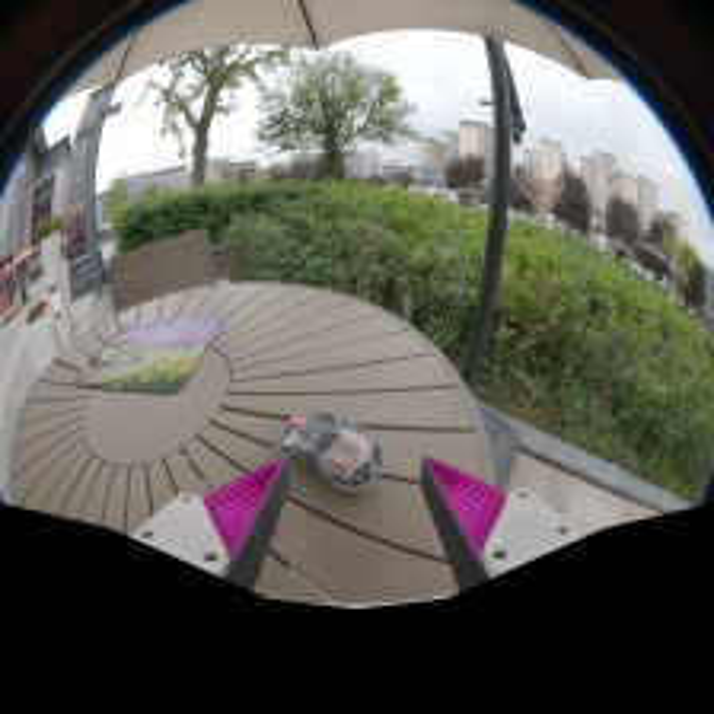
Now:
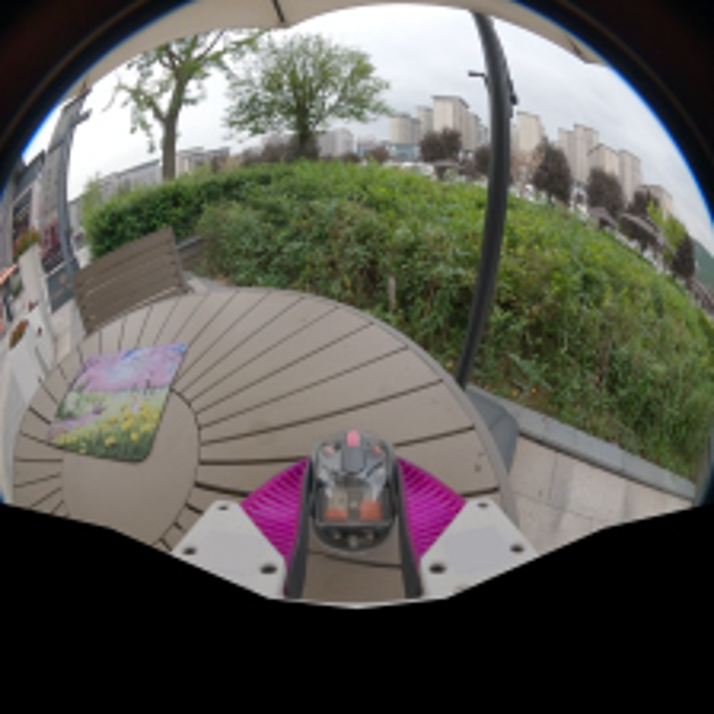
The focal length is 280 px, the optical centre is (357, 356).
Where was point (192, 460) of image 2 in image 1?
[222, 392]
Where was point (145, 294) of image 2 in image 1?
[176, 287]
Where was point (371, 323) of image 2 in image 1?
[381, 314]
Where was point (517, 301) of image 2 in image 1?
[525, 322]
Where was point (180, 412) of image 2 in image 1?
[215, 361]
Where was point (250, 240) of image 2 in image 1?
[275, 253]
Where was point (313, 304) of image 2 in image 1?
[333, 297]
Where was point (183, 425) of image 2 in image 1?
[217, 369]
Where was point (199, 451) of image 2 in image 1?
[228, 386]
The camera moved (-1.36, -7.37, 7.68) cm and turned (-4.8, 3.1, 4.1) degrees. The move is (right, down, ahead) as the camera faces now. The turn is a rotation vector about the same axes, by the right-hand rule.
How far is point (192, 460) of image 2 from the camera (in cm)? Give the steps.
Match in image 1: (222, 392)
Lens distortion: too large to triangulate
Depth ≈ 22.9 cm
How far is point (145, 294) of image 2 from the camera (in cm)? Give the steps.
Match in image 1: (176, 287)
Lens distortion: too large to triangulate
Depth ≈ 81.3 cm
